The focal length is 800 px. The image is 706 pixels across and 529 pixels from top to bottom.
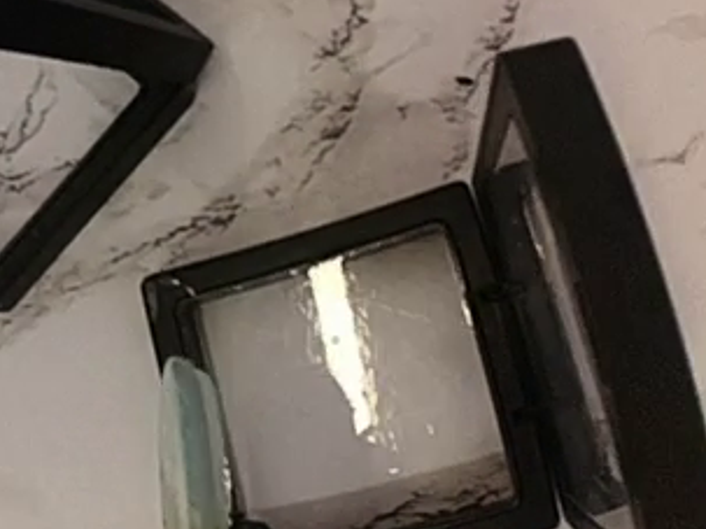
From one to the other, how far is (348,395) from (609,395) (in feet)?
0.26

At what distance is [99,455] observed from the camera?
169 millimetres

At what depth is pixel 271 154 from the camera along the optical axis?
0.17m

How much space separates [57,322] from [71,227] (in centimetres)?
2.2

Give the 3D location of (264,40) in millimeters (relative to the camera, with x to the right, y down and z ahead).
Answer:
(-19, -50, 176)

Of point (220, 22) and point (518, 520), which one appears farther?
point (220, 22)

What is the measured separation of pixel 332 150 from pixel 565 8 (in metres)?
0.06

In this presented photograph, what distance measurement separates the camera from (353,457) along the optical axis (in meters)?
0.16

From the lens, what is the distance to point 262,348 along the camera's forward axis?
0.17m

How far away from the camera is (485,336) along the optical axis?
15.8 centimetres

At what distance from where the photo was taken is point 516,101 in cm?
10.0

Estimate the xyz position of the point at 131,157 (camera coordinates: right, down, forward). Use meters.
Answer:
(-0.049, -0.023, 0.171)

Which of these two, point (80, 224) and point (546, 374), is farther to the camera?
point (80, 224)

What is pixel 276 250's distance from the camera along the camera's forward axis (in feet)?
0.54

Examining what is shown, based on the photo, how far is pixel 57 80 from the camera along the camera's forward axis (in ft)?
0.59

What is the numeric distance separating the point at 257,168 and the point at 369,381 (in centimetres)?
5.1

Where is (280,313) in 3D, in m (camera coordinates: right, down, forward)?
(-0.015, 0.010, 0.168)

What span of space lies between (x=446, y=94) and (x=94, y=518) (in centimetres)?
12.0

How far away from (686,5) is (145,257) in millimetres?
133

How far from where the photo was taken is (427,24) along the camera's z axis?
0.563 feet

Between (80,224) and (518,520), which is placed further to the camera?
(80,224)
